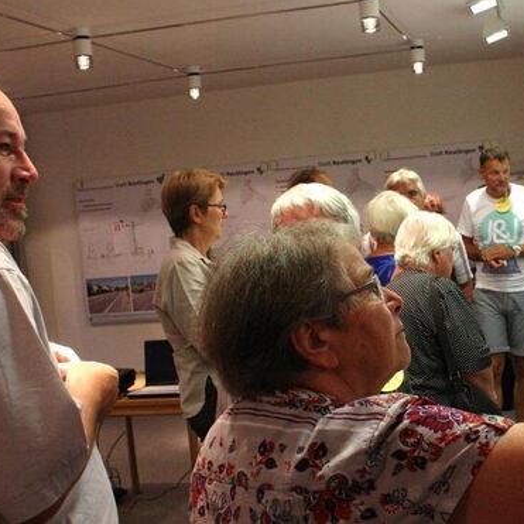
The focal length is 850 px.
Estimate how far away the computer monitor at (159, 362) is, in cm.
500.0
